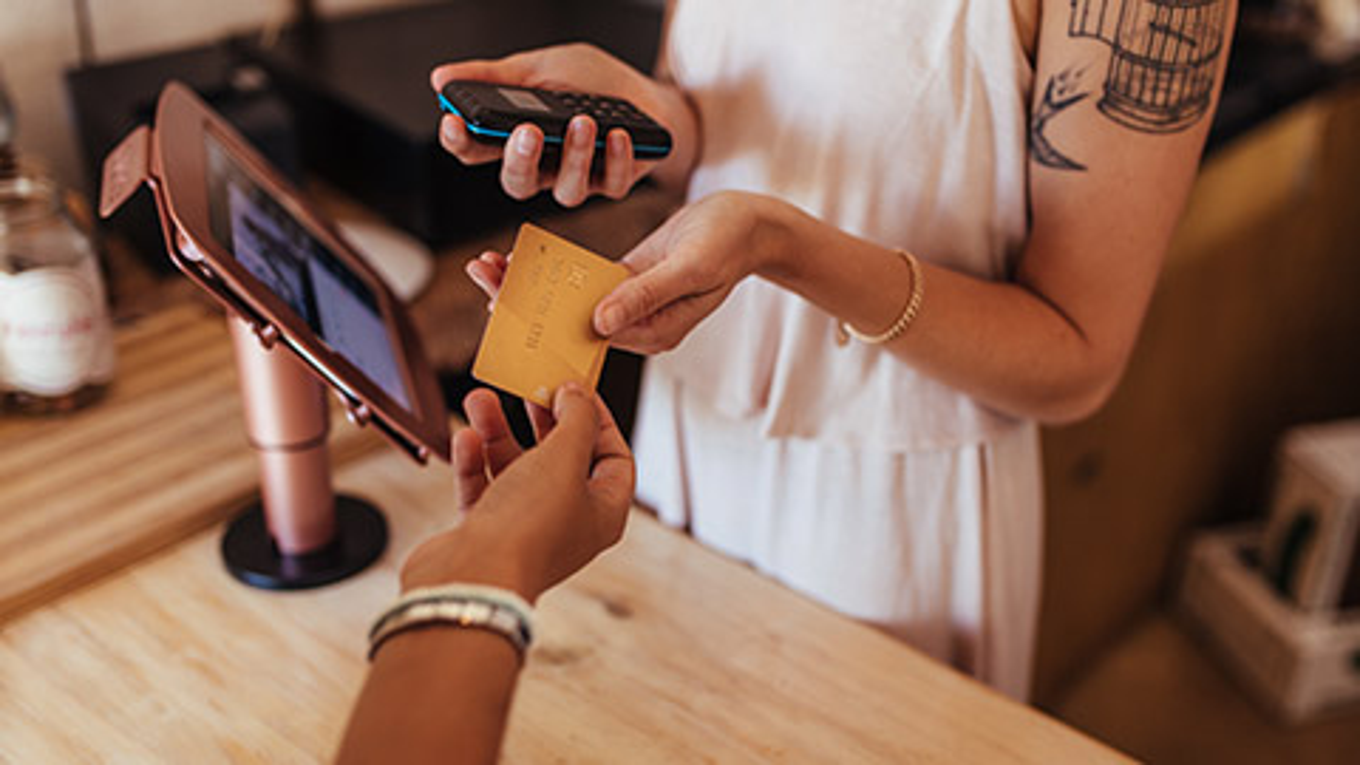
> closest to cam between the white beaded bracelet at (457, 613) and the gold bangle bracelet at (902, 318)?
the white beaded bracelet
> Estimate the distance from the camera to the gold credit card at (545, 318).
0.870 m
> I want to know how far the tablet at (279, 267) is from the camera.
0.958 m
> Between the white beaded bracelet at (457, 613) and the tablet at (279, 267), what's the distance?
0.288 m
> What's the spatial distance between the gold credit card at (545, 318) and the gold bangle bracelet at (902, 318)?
0.217 m
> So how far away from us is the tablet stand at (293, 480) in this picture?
1.024 m
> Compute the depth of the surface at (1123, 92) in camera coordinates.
0.963 m
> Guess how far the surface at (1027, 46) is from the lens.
1.001 m
